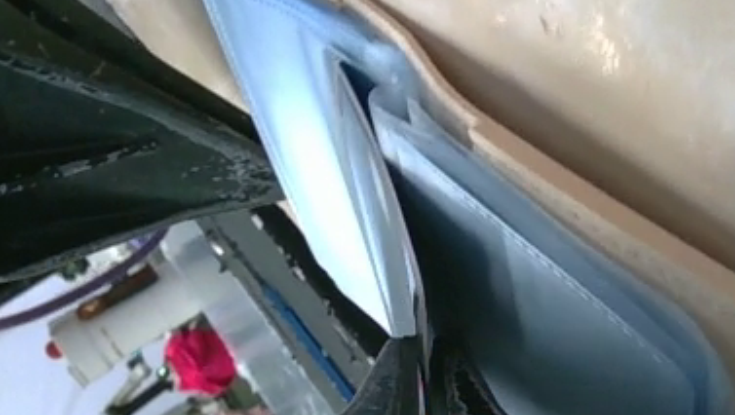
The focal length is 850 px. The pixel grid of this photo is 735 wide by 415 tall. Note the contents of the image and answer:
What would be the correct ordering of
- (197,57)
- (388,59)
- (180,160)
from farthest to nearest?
(197,57) → (180,160) → (388,59)

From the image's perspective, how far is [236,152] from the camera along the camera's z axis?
21.2 centimetres

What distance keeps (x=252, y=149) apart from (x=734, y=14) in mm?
157

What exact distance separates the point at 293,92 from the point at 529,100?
0.238 feet

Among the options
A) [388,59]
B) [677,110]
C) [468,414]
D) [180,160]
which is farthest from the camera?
[180,160]

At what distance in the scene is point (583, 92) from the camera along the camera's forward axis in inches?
3.64

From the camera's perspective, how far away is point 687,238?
0.290ft

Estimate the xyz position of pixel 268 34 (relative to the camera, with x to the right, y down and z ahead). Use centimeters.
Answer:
(-1.8, -3.2, 16.0)

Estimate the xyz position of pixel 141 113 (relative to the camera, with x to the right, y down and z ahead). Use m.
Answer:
(-0.051, -0.021, 0.201)

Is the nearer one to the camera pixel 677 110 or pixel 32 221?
pixel 677 110

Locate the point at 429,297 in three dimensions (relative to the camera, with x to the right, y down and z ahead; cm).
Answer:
(1.2, 1.6, 15.4)

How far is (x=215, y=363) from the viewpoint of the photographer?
9.783 feet

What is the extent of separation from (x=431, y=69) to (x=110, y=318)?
949mm

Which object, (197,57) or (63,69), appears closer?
(63,69)

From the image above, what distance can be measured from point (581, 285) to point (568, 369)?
19 mm

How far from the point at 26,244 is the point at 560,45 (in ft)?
0.536

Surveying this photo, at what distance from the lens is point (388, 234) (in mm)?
157

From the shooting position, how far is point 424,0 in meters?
0.115

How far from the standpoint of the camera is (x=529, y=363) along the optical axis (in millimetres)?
127

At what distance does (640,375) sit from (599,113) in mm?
33

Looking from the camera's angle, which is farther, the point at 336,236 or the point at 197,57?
the point at 197,57

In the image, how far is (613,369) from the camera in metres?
0.106

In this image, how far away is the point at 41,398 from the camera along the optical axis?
3515mm
